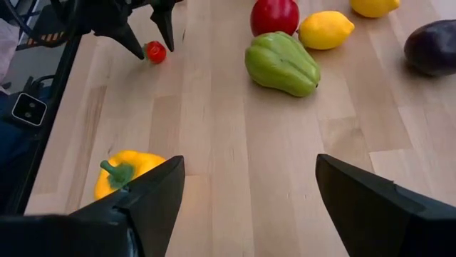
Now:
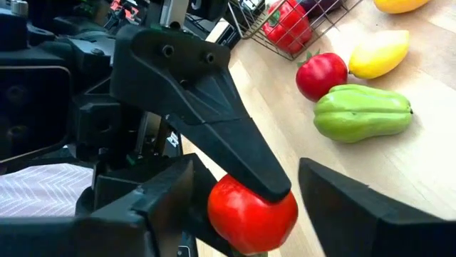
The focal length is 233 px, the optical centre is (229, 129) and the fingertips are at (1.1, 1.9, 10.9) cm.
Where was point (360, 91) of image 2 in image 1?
[296, 45]
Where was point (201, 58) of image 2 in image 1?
out of view
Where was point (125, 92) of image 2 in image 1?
out of view
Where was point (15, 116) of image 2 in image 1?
out of view
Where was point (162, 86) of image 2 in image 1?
out of view
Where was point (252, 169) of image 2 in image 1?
out of view
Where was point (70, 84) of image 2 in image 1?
out of view
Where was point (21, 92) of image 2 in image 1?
out of view
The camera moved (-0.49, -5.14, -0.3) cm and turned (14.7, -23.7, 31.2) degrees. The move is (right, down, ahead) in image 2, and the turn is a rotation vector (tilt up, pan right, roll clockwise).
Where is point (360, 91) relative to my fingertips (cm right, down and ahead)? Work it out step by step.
Match in image 1: (296, 45)
Lens distortion: small
With the camera's turn undone = (296, 45) rotated by (-14.7, 23.7, -31.2) degrees = (357, 46)
Parallax in y = 46 - 91 = -45 px
Pixels from centre = 46 - 129 = -83 px
Depth = (focal length * move down - pixels from centre * move ahead) / parallax = (233 * (-5.14) - (-83) * (-0.3)) / (-45) = (-1197.62 - 24.9) / (-45) = -1222.52 / (-45) = 27.2 cm
Right of the camera ~ 15.5 cm
Down from the camera ~ -4.5 cm
Offset = (right, down, depth) - fingertips = (15.5, -4.5, 27.2) - (1.1, 1.9, 10.9) = (14.4, -6.4, 16.3) cm
Between the fingers? no
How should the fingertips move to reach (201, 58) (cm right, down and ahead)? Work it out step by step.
Match in image 1: out of view, so can't triangulate
Estimated depth ~ 11.3 cm
Right of the camera = (x - centre x) * depth / focal length = (201 - 229) * 11.3 / 233 = -1.4 cm
Down from the camera = (y - centre y) * depth / focal length = (58 - 129) * 11.3 / 233 = -3.4 cm
Offset = (right, down, depth) - fingertips = (-1.4, -3.4, 11.3) - (1.1, 1.9, 10.9) = (-2.5, -5.3, 0.4) cm
Between the fingers? no
